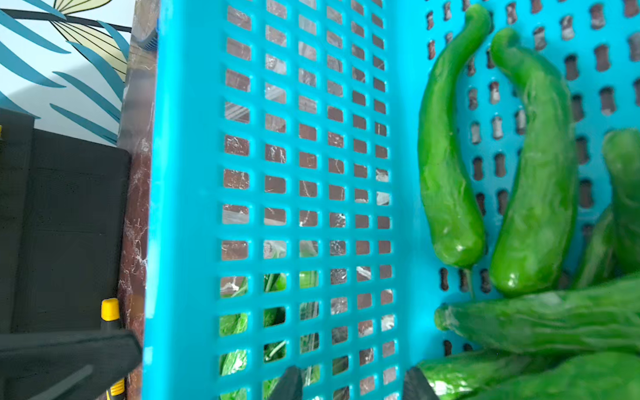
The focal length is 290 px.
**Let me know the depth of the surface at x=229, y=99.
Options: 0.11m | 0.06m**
0.11m

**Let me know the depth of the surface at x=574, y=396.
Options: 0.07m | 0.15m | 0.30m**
0.07m

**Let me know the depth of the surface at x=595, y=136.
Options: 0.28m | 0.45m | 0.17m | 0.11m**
0.11m

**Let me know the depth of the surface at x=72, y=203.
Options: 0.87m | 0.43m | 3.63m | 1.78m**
0.43m

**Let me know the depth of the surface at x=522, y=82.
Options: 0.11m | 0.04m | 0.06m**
0.11m

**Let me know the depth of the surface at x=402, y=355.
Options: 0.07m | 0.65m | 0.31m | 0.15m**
0.15m

